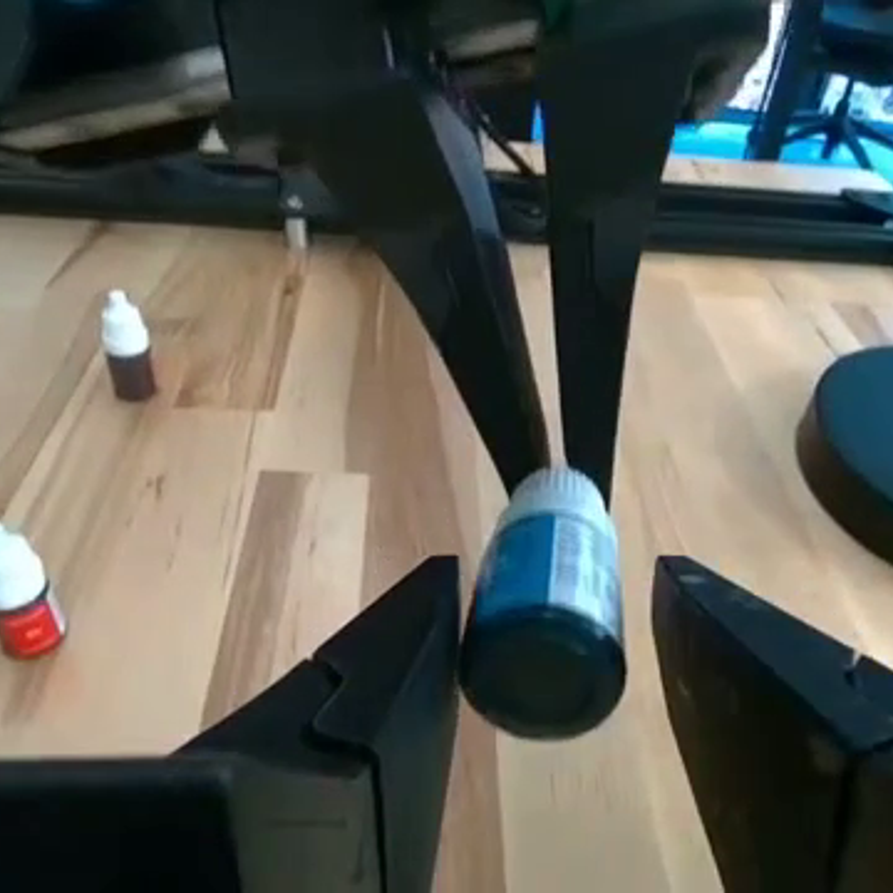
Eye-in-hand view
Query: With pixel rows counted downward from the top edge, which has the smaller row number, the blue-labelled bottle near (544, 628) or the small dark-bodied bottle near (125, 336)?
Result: the small dark-bodied bottle
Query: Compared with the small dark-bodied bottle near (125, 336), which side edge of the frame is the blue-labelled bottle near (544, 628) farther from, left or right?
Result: left
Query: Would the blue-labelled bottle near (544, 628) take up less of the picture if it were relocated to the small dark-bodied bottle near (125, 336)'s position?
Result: yes
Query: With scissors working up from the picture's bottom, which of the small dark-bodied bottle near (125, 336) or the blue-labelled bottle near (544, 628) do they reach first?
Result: the blue-labelled bottle
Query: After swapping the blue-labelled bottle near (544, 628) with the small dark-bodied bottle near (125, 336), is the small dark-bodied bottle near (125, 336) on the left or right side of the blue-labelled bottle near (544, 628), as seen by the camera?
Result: right
